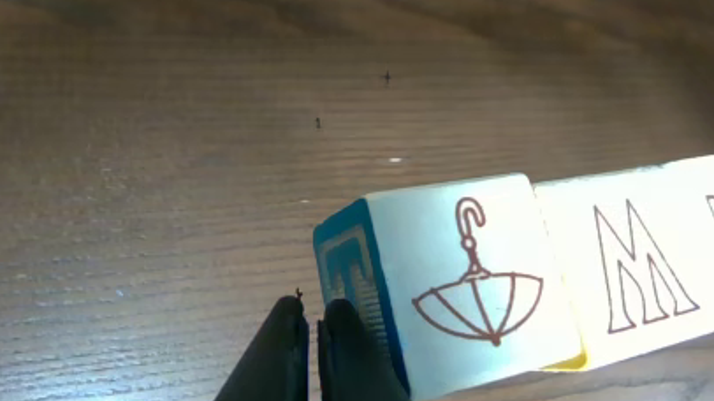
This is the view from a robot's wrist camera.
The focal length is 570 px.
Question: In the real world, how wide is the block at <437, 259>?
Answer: 3.3 cm

